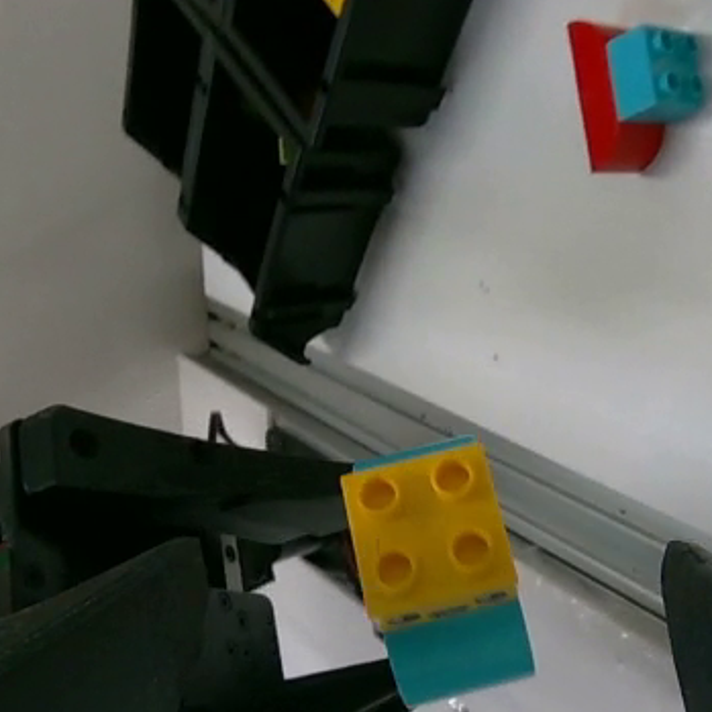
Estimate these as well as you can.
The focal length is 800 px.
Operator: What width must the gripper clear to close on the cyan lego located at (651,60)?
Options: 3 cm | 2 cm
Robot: 3 cm
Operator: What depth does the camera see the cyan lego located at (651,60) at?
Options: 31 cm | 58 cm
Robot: 31 cm
